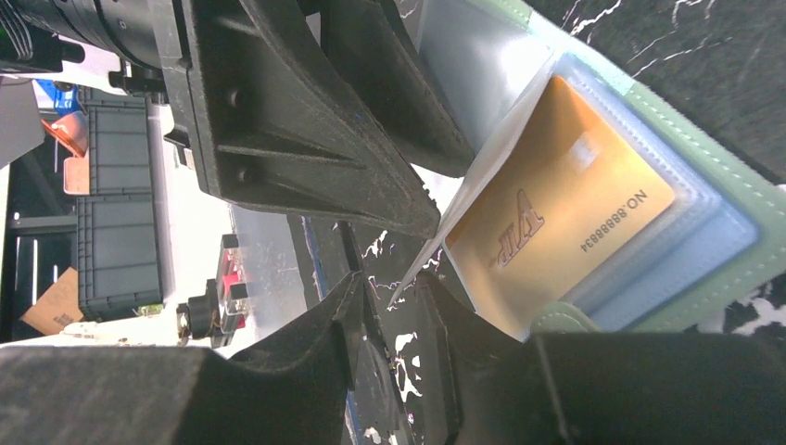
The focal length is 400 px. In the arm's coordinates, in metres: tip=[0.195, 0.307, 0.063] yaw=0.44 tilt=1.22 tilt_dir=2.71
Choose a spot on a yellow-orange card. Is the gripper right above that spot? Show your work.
Yellow-orange card: pixel (574, 195)
Where the gripper would land: (476, 267)
Offset right in the picture ~ 0.050 m
Offset up in the picture ~ 0.031 m
Picture right, in the arm's axes = (cos(yaw), sin(yaw)) = (cos(0.44), sin(0.44)) = (0.905, 0.426)
Picture up, in the arm's axes = (-sin(yaw), cos(yaw)) = (-0.426, 0.905)
Move = offset right * picture right + offset up * picture up = 0.050 * (0.905, 0.426) + 0.031 * (-0.426, 0.905) = (0.032, 0.049) m
New position = tip + move = (0.195, 0.307) + (0.032, 0.049) = (0.227, 0.356) m
Length of the move = sqrt(0.032**2 + 0.049**2) = 0.059 m
Lined up (within 0.02 m)? 0.059 >= 0.02, so no
